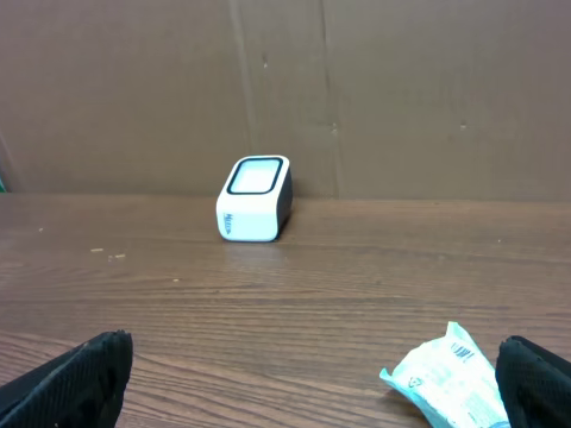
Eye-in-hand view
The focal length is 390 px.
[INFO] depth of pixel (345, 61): 575 mm
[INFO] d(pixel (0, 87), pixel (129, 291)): 674 mm
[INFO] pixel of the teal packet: (449, 375)
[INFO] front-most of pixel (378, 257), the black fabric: no black fabric in this image
